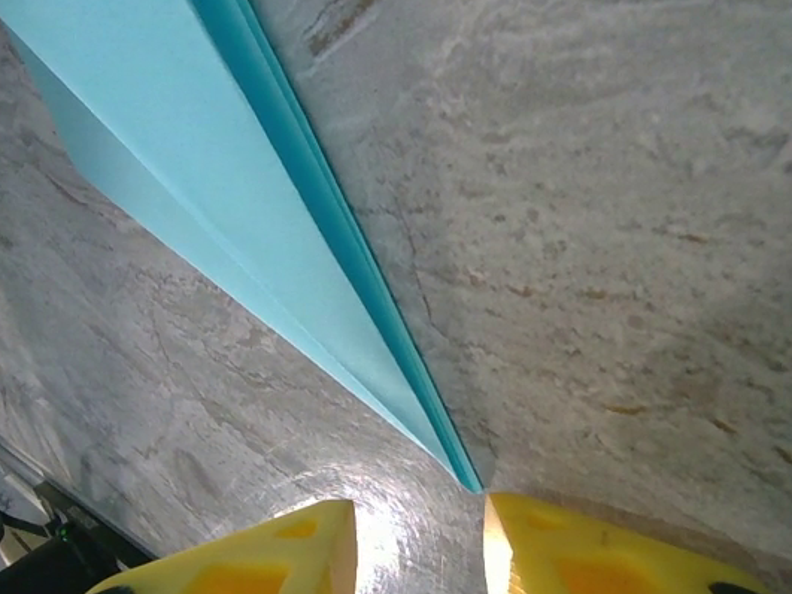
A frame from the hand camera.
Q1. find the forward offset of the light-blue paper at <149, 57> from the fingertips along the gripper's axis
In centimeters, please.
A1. 5.3 cm.

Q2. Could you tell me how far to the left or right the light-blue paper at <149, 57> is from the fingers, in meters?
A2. Left by 0.052 m.

